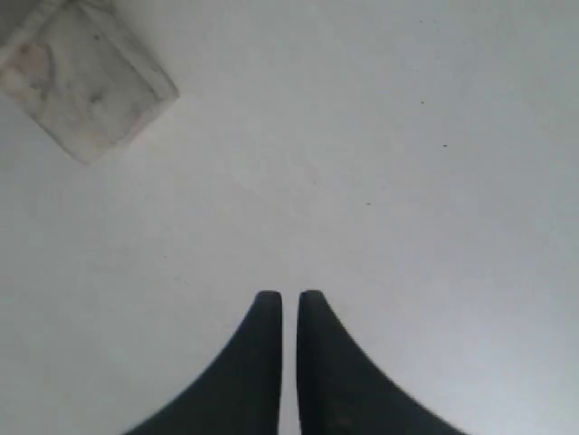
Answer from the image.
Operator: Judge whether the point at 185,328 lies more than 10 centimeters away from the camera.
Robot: Yes.
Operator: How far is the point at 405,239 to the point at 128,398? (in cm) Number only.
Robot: 16.6
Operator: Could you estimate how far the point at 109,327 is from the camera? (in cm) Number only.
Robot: 22.4
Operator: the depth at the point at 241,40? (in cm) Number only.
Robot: 18.1
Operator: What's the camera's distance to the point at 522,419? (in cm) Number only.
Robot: 25.8
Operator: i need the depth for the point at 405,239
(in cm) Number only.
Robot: 21.4
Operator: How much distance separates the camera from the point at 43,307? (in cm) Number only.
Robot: 21.9
